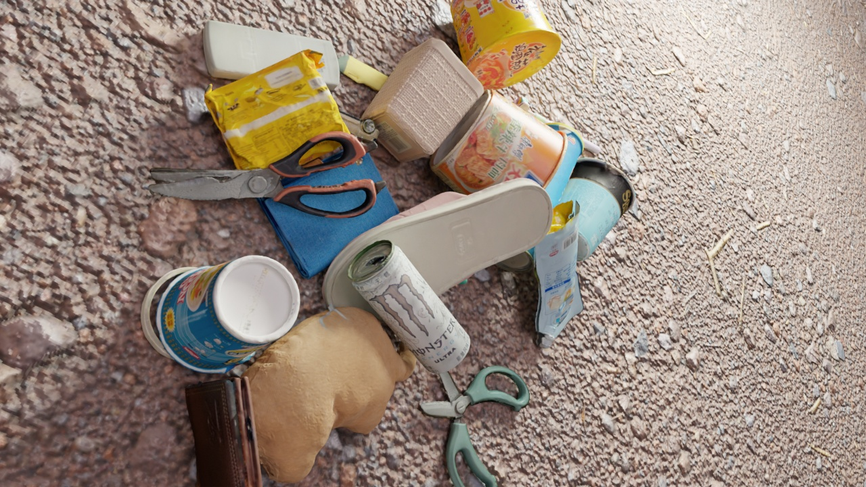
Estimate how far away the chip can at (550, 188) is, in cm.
83.2
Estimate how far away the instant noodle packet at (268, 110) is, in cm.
63.0
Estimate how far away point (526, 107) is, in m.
0.95
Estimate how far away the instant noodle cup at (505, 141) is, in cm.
76.6
